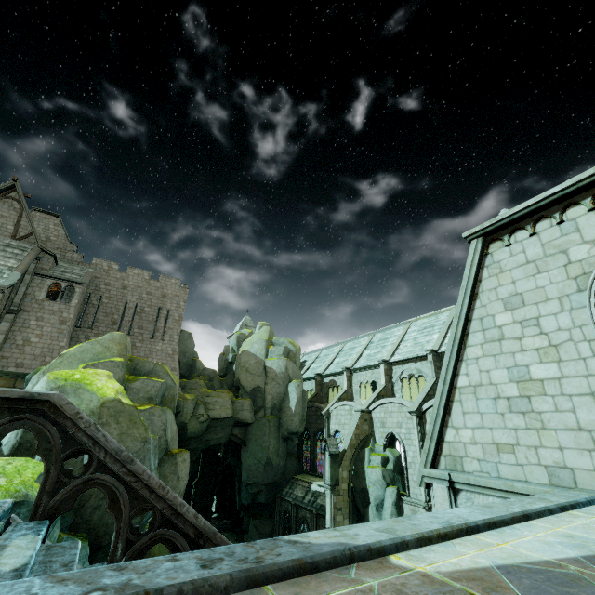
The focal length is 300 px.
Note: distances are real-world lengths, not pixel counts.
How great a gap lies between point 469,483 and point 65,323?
30.3 m

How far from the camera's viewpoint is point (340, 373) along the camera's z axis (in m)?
37.7

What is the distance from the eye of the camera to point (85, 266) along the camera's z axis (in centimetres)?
3002

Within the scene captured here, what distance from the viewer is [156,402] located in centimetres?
1936

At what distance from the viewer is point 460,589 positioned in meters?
1.98

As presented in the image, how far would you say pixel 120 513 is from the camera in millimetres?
3686

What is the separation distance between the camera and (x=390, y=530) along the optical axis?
9.25 feet

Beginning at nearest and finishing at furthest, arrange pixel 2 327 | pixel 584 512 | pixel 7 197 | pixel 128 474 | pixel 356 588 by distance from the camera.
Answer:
pixel 356 588 < pixel 128 474 < pixel 584 512 < pixel 2 327 < pixel 7 197

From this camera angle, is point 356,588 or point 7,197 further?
point 7,197

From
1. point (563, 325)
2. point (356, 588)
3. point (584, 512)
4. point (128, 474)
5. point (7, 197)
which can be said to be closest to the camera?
point (356, 588)

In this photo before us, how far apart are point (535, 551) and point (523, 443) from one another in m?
4.65

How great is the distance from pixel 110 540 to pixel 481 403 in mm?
12692

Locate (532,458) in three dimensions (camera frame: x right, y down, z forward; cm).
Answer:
(488, 335, 618)

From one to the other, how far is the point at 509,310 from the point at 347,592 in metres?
7.37

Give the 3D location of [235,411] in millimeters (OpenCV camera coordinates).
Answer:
(-6588, 12136, 31703)

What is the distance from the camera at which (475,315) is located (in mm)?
7891

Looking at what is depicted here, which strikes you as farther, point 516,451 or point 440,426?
point 440,426

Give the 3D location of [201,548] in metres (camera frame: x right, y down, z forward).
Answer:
(-1.30, 3.37, 4.00)

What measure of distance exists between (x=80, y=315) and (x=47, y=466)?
1207 inches

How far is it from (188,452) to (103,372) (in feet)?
30.4

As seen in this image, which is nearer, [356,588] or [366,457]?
[356,588]

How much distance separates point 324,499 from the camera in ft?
84.5

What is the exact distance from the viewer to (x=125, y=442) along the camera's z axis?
10.9m
